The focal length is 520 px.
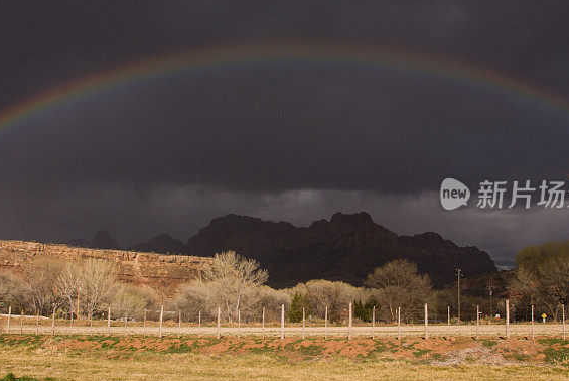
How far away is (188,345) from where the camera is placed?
32831 mm

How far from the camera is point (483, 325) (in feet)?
193

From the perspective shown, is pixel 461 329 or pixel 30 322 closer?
pixel 461 329

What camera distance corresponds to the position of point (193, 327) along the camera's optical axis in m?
54.7

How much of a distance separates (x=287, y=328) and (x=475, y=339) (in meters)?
24.7

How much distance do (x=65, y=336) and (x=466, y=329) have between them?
111ft

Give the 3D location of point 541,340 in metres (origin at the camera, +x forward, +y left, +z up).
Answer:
(29.93, -14.51, -8.49)

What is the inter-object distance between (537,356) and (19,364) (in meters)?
26.4

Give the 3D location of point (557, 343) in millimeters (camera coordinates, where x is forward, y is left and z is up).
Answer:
(28608, -14720, -8273)

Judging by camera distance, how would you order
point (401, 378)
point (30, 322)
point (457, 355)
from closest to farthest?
point (401, 378) → point (457, 355) → point (30, 322)

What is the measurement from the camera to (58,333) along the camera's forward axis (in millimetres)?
42756

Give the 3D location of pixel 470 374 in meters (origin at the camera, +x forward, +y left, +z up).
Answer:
(22.98, -8.13, -8.07)

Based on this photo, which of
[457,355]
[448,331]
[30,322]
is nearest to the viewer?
[457,355]

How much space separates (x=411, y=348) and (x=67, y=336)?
26.0m

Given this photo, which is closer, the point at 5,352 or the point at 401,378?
the point at 401,378

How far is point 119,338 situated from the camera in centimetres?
3653

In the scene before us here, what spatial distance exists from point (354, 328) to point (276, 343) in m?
21.2

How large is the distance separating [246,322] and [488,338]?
46.8m

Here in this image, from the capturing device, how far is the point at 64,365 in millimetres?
26136

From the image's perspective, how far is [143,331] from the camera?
45494 mm

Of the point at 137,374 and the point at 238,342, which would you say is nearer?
the point at 137,374

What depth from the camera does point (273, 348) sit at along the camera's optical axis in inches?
1228

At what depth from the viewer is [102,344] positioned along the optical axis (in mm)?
34446
